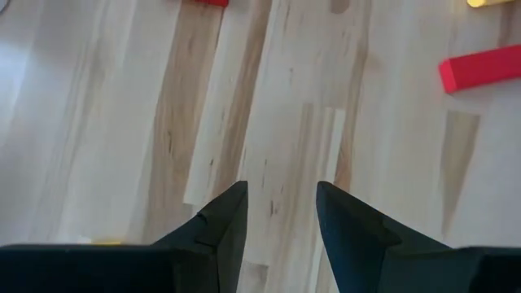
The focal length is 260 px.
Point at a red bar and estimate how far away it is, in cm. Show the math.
Pixel: (491, 66)
Endpoints: (478, 52), (485, 83)
Apparent size = sqrt((485 - 478)^2 + (83 - 52)^2) = 32 px
Real size ≈ 2.9 cm
Distance from the camera = focal length * real size / apparent size = 260 * 2.9 / 32 = 23.6 cm
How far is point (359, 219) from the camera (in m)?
0.07
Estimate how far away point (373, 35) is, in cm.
25.2
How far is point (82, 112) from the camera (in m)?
0.25
